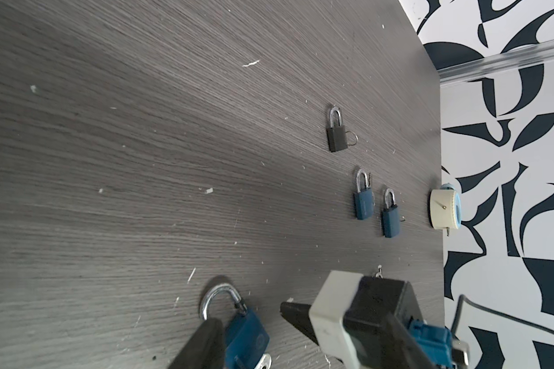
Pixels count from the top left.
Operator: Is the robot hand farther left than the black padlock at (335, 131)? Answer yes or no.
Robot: Yes
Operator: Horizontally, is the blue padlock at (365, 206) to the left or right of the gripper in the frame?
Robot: Right
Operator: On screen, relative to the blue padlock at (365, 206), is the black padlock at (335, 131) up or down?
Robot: Up
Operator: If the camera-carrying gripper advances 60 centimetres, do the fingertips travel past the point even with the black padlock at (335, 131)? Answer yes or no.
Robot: Yes
